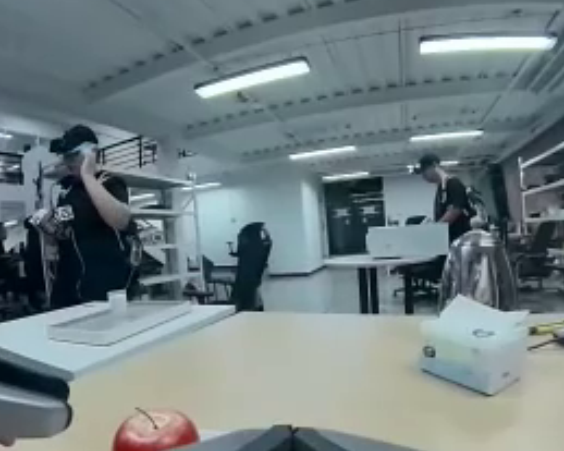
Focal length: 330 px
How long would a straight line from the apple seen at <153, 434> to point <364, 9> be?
Close to 10 feet.

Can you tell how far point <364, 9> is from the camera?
About 8 feet from the camera.

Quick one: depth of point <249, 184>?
17 feet from the camera.

